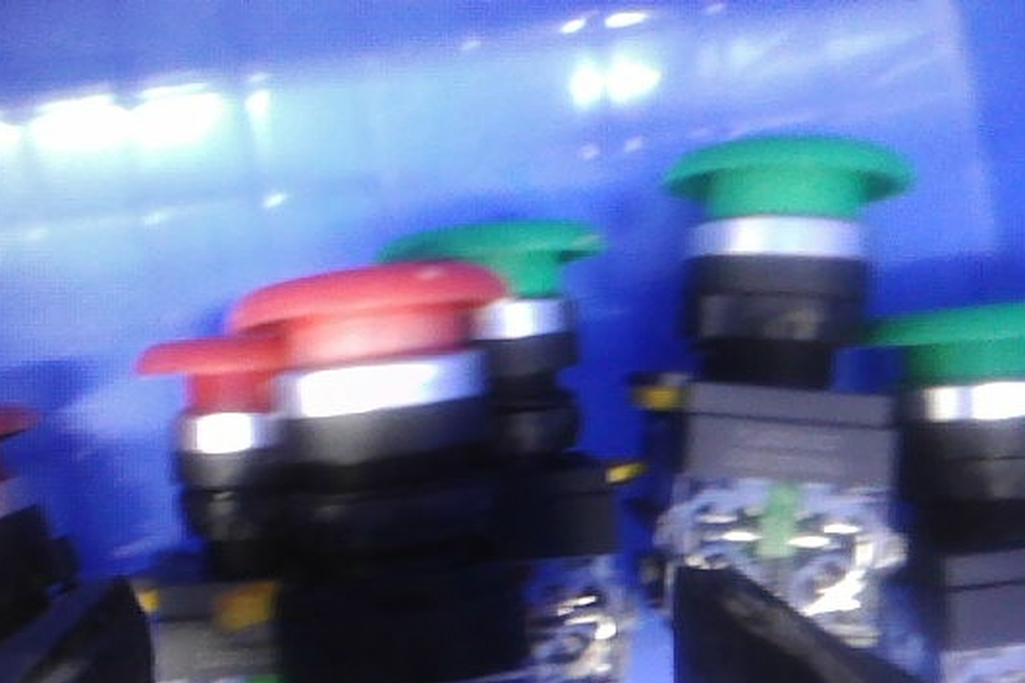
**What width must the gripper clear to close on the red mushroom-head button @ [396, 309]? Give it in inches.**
0.5 inches.

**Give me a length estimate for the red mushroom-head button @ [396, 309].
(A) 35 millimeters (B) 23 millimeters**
(A)

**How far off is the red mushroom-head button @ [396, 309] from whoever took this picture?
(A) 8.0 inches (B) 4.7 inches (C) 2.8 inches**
(B)

